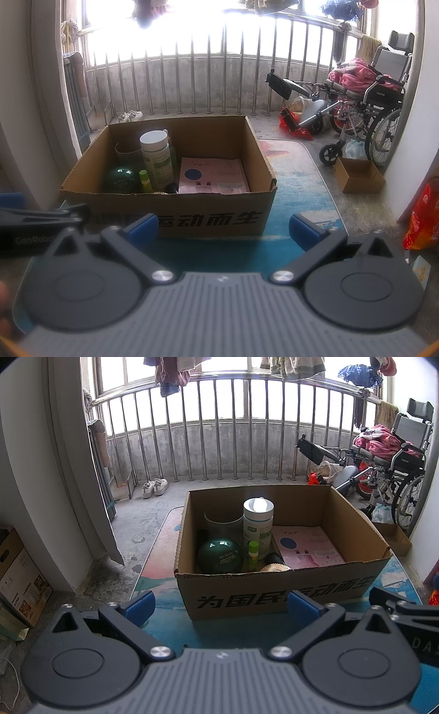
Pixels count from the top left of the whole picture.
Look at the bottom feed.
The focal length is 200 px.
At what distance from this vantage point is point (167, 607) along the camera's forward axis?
1.098ft

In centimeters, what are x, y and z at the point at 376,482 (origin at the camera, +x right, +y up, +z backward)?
(102.2, 41.3, -103.9)

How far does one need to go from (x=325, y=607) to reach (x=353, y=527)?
34.1 centimetres

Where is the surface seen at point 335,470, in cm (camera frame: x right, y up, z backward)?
(98.6, 65.1, -153.3)

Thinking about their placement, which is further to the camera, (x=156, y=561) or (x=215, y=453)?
(x=215, y=453)

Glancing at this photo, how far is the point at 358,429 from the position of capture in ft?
4.992

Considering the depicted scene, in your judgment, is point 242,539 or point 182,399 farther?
point 182,399

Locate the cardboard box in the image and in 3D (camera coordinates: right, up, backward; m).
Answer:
(274, 593), at (0.069, -0.066, -0.263)

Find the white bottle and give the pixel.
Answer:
[258,524]

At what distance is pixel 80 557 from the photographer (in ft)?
3.274

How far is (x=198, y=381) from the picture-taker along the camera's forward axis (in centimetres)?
140.4

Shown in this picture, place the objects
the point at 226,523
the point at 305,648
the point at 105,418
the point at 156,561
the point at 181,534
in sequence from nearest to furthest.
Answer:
the point at 305,648
the point at 181,534
the point at 226,523
the point at 156,561
the point at 105,418

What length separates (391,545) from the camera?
1.028 metres

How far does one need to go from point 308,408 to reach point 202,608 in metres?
2.032

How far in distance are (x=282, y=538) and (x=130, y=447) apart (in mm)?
2005

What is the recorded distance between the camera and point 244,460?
76.24 inches

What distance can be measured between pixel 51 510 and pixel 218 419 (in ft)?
5.180

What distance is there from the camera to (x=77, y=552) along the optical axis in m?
0.969

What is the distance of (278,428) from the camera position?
1.683 metres
